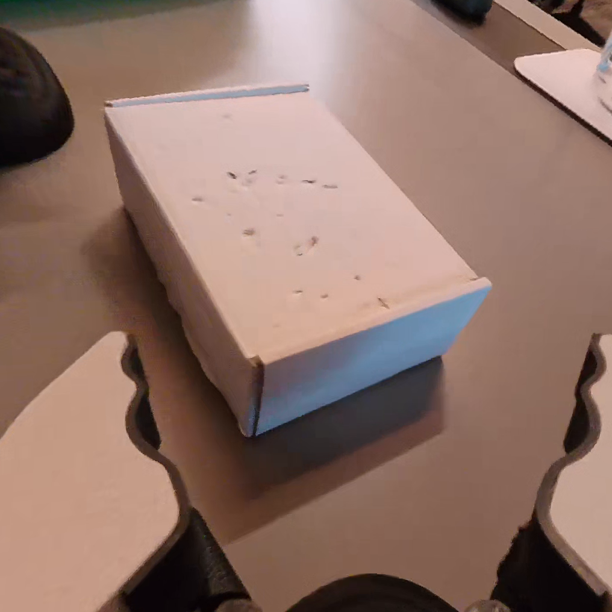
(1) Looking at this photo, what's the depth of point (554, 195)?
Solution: Approximately 13.7 inches.
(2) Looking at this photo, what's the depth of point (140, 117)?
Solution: Approximately 9.2 inches.
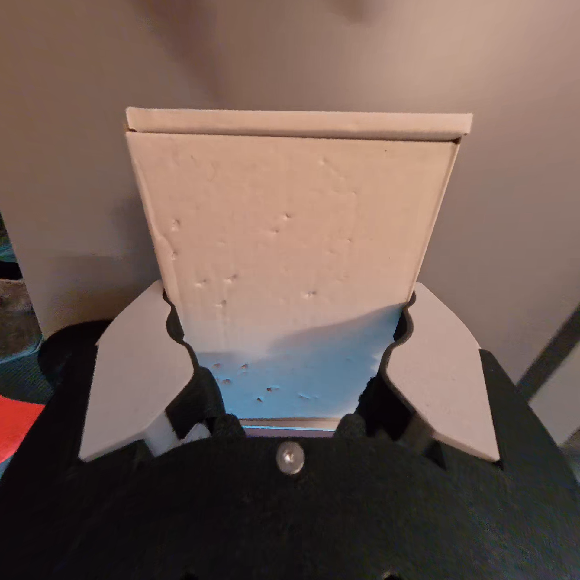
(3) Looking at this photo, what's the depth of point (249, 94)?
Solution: Approximately 6.4 inches.
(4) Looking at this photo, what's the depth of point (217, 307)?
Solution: Approximately 4.1 inches.
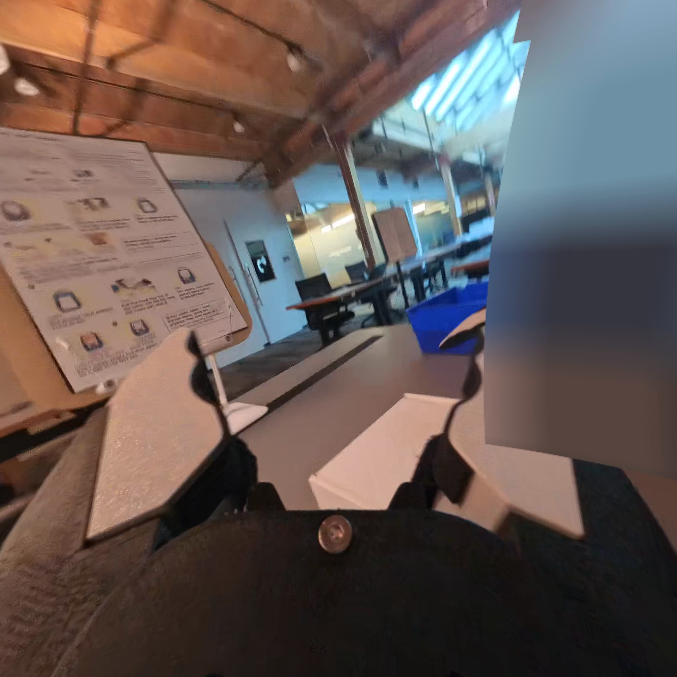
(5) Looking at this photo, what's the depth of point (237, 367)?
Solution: Approximately 179.6 inches.
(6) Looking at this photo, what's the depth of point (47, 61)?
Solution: Approximately 100.6 inches.
